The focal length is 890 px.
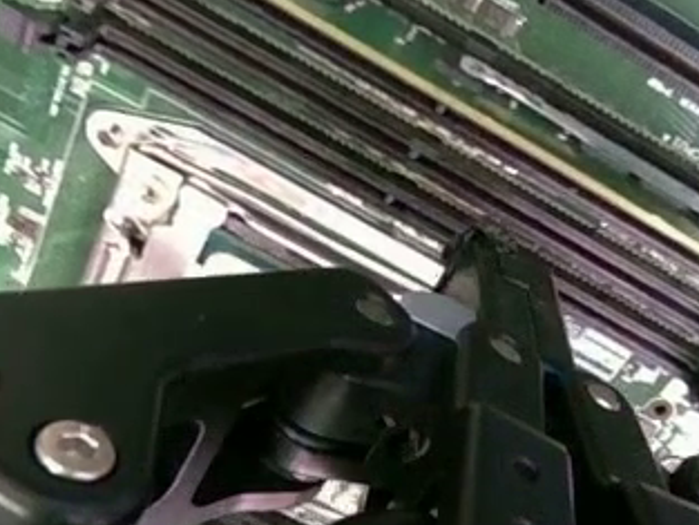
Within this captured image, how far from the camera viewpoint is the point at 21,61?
18.1 centimetres

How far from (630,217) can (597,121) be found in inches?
0.83

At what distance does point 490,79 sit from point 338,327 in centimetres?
5.5

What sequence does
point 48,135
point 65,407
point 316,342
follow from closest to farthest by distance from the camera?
point 65,407, point 316,342, point 48,135

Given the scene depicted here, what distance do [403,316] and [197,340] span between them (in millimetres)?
32

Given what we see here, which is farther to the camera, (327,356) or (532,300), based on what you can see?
(532,300)

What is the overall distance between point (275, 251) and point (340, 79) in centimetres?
3.8

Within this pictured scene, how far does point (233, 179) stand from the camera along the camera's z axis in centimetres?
17.9

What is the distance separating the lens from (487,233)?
0.524 ft

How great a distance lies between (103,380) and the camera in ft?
0.275

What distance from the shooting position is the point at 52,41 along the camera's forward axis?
163mm

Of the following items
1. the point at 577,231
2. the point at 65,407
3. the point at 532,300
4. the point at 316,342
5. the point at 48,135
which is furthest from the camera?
the point at 48,135

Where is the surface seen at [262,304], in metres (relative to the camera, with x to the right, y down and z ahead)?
(-0.010, 0.005, 0.107)

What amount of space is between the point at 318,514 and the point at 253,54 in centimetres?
11.5

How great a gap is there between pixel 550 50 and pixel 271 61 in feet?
0.164

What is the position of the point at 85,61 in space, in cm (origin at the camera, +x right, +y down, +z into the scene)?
(-5.0, -3.8, 17.8)

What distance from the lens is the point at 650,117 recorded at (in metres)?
0.158

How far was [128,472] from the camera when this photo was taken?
75mm

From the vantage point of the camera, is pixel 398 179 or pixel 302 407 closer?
pixel 302 407

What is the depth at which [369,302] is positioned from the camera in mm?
117

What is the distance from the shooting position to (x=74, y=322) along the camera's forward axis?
3.54 inches

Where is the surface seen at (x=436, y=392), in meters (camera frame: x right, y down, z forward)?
(0.011, 0.017, 0.115)

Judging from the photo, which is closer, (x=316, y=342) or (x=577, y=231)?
(x=316, y=342)
